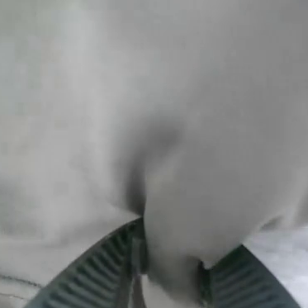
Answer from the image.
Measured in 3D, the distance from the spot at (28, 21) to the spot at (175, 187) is 76 mm.
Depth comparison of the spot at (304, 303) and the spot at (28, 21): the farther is the spot at (304, 303).
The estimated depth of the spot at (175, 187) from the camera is 138 mm.
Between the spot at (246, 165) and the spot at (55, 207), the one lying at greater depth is the spot at (55, 207).
